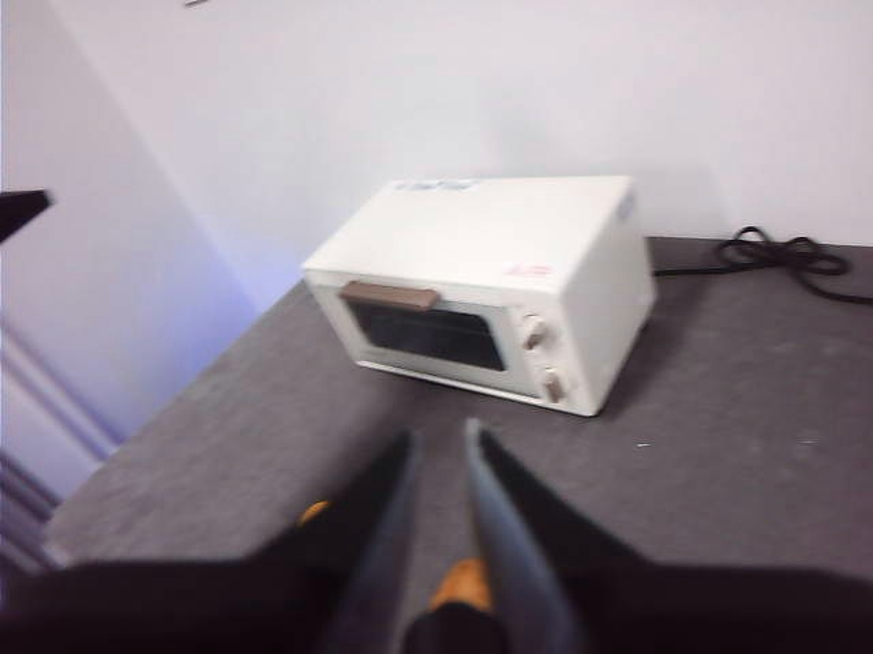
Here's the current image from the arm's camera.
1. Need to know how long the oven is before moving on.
42.5 cm
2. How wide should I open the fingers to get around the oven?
26.0 cm
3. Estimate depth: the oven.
60.3 cm
